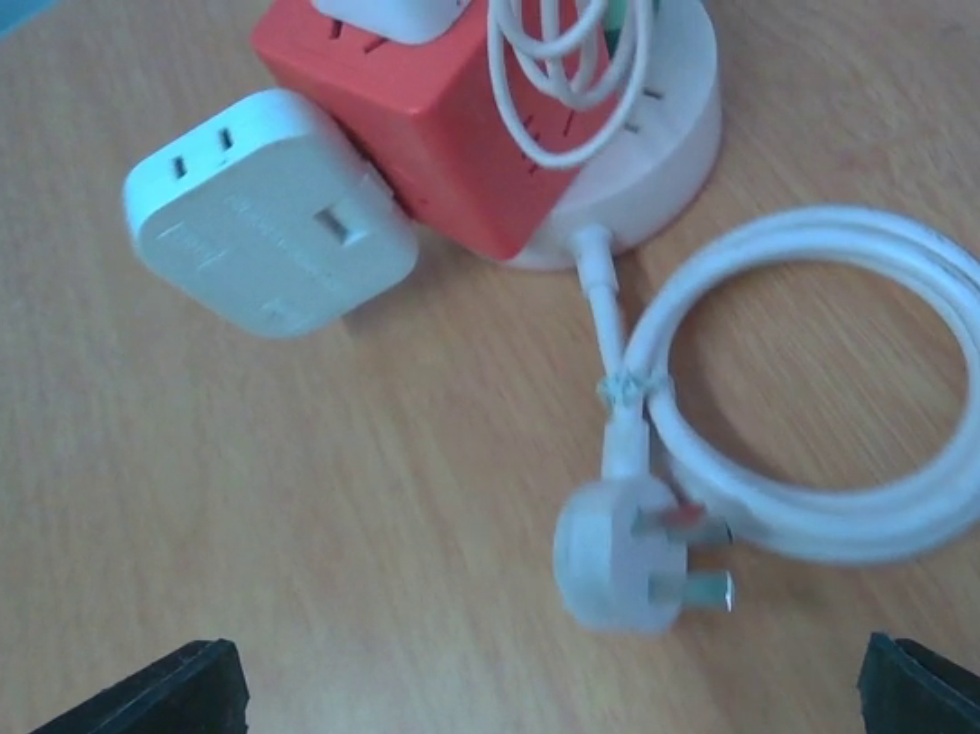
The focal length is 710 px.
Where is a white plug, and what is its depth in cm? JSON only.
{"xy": [258, 211], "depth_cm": 16.8}
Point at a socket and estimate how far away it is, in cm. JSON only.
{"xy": [416, 109], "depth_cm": 14.2}
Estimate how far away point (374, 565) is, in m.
0.205
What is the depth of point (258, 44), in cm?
16.1
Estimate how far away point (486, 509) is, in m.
0.202
